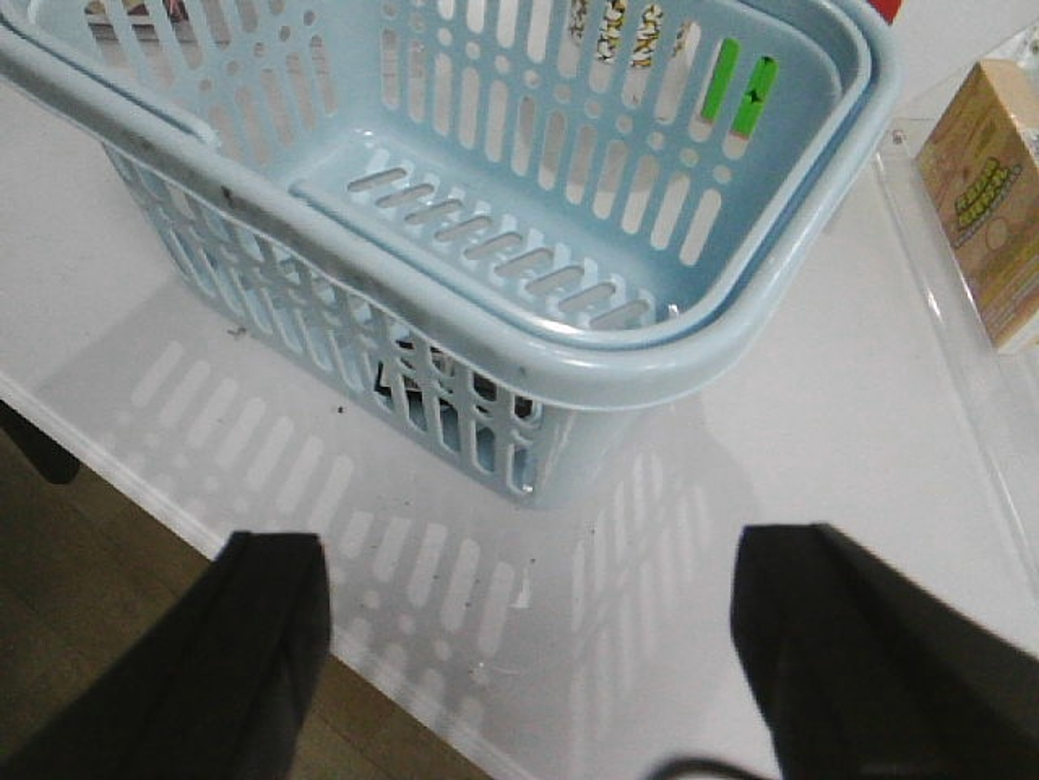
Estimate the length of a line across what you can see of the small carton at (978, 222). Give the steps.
Physical span ≈ 14.6 cm
Edges: (978, 64), (978, 311)
Apparent span = 311 - 64 = 247 px
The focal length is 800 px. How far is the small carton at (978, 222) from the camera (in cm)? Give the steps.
Distance from the camera = focal length * physical span / apparent span = 800 * 14.6 / 247 = 47.3 cm
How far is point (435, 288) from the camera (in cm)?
22.7
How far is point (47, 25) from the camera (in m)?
0.302
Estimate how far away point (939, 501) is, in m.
0.414
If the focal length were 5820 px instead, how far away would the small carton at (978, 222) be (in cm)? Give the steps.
Distance from the camera = focal length * physical span / apparent span = 5820 * 14.6 / 247 = 344.0 cm
